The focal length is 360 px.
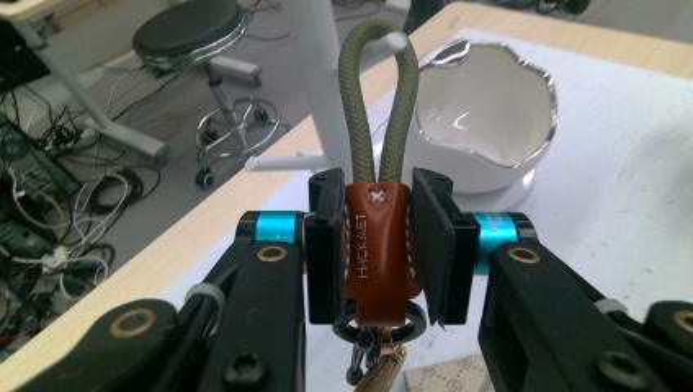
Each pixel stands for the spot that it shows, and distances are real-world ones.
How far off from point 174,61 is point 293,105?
0.604m

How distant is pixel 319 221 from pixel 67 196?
1.612 m

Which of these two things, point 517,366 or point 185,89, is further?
point 185,89

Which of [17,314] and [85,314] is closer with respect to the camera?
[85,314]

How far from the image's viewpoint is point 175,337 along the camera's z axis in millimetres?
59

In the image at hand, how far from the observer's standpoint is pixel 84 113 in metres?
1.586

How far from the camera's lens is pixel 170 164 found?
136.4 cm

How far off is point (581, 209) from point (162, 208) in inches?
49.33

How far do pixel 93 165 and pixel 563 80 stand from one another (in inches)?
64.59

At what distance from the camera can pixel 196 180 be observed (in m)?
1.256

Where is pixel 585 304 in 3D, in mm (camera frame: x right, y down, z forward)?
(41, 19, 60)

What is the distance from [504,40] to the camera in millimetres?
498

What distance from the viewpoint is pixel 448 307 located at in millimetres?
83

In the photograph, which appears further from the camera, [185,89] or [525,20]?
[185,89]

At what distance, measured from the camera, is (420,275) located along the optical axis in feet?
0.320

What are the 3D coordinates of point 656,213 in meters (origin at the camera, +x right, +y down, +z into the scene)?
(0.264, 0.014, 0.300)

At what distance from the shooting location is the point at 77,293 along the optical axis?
3.512ft

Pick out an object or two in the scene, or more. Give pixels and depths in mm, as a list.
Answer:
- keychain (376,240): 98 mm
